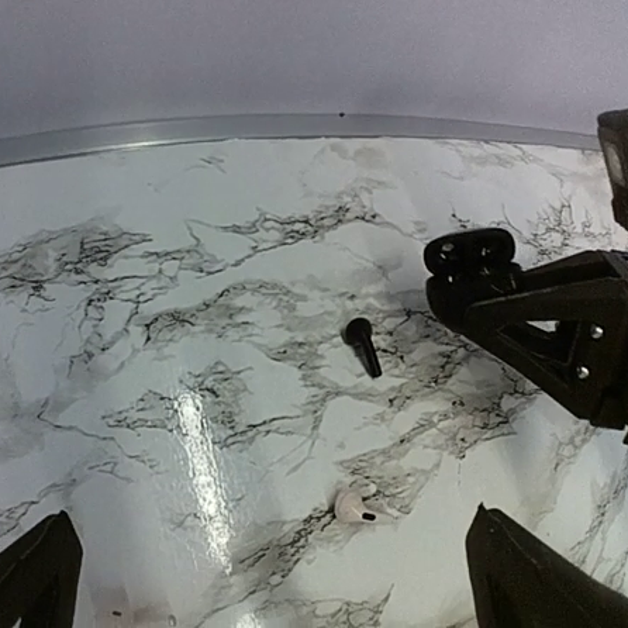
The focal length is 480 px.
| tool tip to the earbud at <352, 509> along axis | 9.1 cm |
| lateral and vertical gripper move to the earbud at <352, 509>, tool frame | right by 3.9 cm, down by 9.5 cm |
